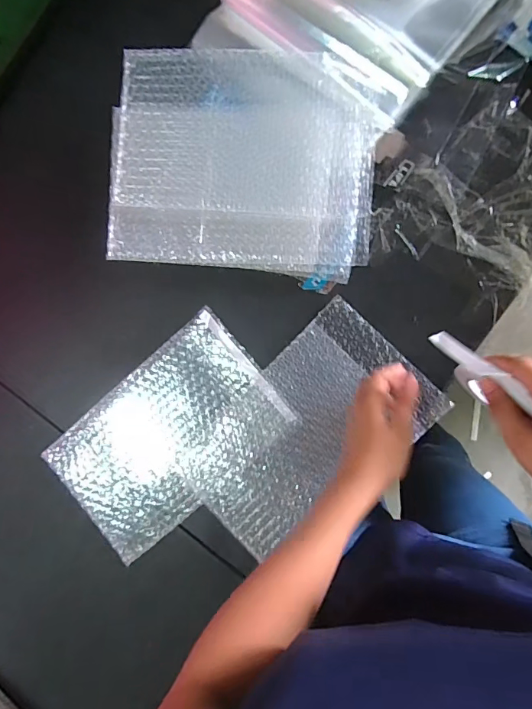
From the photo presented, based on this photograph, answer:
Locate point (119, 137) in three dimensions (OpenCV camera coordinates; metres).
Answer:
(-0.176, -0.260, 0.520)

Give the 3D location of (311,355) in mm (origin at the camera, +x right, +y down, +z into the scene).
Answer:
(55, 1, 525)

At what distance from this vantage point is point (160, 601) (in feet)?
1.861

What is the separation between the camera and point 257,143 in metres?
0.501

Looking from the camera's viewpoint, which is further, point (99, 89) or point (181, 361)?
point (99, 89)

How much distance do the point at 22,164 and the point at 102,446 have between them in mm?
417

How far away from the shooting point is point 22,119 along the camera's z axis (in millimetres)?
598

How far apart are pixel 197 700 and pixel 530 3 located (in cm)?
73.2

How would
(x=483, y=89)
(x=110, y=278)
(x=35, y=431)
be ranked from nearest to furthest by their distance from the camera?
1. (x=483, y=89)
2. (x=35, y=431)
3. (x=110, y=278)

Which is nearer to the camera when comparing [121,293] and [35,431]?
[35,431]

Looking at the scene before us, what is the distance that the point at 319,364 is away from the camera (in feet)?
1.717

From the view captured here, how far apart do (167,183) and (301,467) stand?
0.372 metres

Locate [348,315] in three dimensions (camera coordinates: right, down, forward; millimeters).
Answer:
(99, -48, 522)

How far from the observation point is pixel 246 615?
33.1 cm

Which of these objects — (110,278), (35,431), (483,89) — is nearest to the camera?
(483,89)

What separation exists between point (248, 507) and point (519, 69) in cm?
58.7

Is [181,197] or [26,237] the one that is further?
[26,237]

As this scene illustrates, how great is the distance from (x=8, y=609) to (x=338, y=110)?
2.577 ft

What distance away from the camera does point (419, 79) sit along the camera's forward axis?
49.9 cm

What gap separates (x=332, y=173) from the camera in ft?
1.630

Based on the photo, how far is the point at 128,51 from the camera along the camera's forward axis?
20.19 inches

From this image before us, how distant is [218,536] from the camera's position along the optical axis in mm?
545

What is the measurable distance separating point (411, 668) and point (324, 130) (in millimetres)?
499
